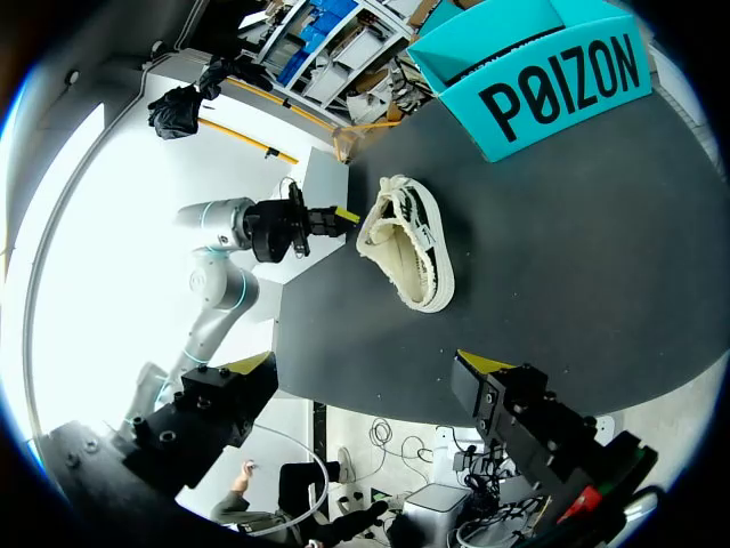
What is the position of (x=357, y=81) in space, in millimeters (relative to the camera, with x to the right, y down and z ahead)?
(-94, -2035, 1977)

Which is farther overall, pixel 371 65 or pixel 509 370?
pixel 371 65

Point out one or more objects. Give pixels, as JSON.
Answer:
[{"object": "shoe", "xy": [410, 246]}, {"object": "open teal shoebox", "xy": [560, 81]}]

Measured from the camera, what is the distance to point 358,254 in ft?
1.758

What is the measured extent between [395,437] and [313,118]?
2.524m

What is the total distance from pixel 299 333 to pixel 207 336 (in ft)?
1.050

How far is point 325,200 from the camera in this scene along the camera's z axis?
0.591 metres

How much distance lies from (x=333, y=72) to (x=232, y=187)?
131.3cm

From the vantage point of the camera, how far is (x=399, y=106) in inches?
62.29

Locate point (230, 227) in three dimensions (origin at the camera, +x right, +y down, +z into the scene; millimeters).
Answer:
(-222, -73, 346)

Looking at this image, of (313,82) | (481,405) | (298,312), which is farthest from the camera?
(313,82)

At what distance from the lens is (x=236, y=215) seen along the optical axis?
350 millimetres

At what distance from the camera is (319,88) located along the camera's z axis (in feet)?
5.549

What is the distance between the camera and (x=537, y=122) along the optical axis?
0.743ft

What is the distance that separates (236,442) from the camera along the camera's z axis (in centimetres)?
6.3

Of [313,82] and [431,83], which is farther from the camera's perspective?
[313,82]

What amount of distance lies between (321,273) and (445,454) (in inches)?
36.69

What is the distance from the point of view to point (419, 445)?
3.302 feet
